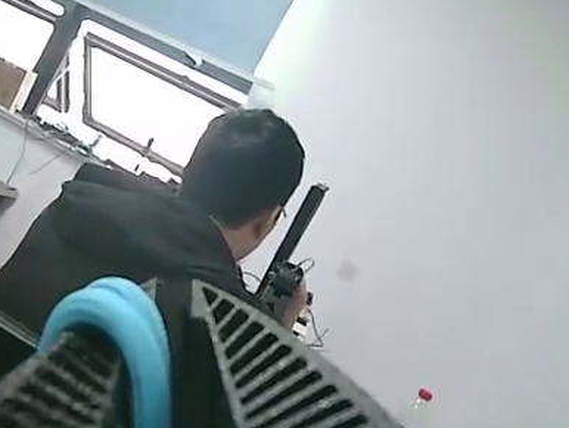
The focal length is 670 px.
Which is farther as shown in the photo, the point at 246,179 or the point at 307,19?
the point at 307,19

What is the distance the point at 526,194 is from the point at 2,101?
197.2 centimetres

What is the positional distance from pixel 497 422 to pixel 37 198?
1762 millimetres

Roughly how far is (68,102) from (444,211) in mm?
1477

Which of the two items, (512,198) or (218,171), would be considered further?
(512,198)

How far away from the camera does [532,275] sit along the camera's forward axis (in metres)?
1.996

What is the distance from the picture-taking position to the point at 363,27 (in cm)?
217.3

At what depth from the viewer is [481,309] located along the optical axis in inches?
79.16

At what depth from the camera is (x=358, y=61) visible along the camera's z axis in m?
2.163

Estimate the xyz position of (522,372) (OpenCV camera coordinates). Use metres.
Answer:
(0.658, 0.439, 1.970)

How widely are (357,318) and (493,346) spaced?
38.2 cm

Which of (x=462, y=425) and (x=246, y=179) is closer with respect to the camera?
(x=246, y=179)

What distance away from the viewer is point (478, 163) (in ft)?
6.760

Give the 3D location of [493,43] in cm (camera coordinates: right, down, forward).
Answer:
(63.3, -52.1, 209.0)

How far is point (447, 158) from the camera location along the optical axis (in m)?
2.078

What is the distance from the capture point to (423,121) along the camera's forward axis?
6.898 feet

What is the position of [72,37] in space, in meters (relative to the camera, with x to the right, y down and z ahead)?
(-0.838, -0.699, 2.562)

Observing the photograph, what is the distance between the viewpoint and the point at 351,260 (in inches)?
82.36

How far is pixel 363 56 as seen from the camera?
216.3 cm

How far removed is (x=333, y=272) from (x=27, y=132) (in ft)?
4.384

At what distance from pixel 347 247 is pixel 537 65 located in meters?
0.781
